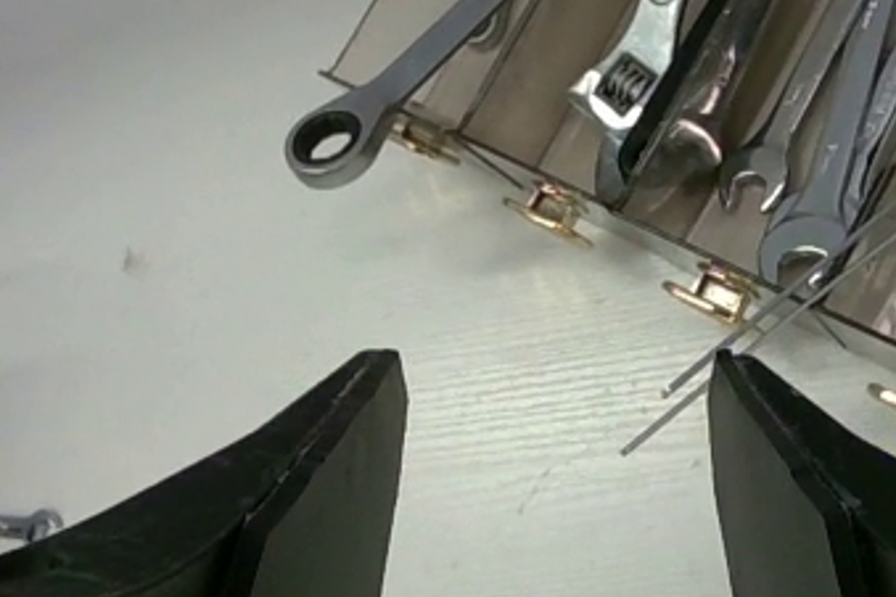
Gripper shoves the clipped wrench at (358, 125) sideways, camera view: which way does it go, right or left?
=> Left
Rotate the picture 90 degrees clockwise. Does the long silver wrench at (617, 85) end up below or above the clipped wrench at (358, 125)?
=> Below
